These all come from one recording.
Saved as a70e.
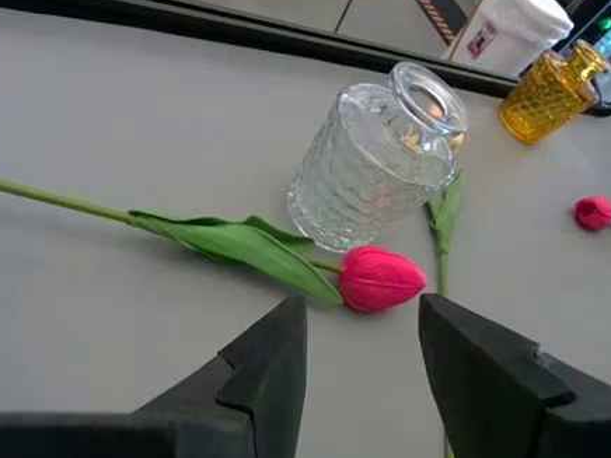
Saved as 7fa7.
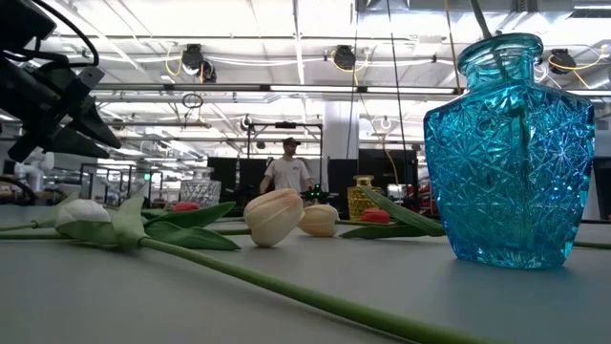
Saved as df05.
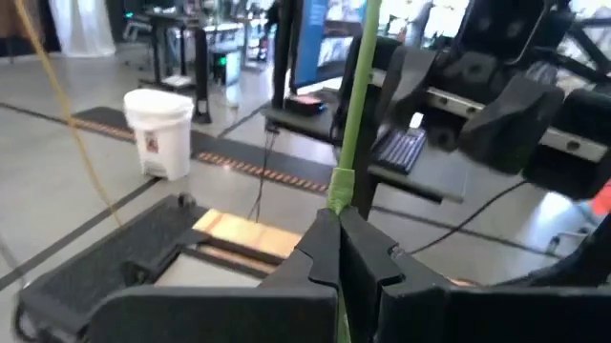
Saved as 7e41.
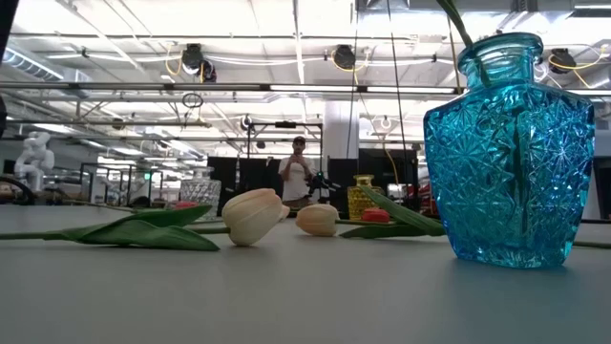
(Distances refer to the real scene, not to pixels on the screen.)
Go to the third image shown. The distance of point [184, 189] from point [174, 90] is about 218.5 cm.
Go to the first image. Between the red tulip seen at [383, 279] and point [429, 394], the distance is 6.9 cm.
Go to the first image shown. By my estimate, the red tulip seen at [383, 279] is 24.0 cm from the camera.
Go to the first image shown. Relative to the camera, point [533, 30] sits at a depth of 211.9 cm.
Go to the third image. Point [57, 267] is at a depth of 92.9 cm.
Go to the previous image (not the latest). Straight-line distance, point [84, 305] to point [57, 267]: 18.7 cm.
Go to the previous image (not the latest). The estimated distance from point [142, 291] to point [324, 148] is 330.5 cm.
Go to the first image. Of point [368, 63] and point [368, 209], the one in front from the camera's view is point [368, 209].
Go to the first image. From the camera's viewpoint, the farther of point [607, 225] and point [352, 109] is point [607, 225].
